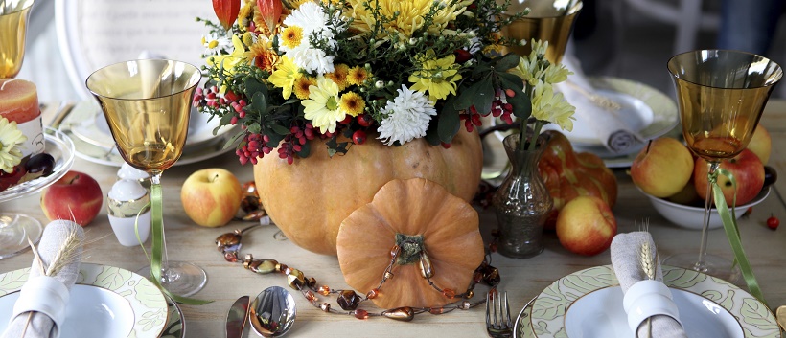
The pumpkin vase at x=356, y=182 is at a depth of one thousand one hundred seventy-six millimetres.
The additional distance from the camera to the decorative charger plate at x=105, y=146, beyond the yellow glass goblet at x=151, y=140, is three hundred thirty-two millimetres.
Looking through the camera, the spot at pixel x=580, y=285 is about one thousand one hundred thirty-four millimetres away.
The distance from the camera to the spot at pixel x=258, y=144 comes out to one thousand one hundred forty-nine millimetres.
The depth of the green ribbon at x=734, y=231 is one thousand one hundred eighty-four millimetres.
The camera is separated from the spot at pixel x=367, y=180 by one thousand one hundred seventy-three millimetres.
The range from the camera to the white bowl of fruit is one thousand three hundred four millimetres.
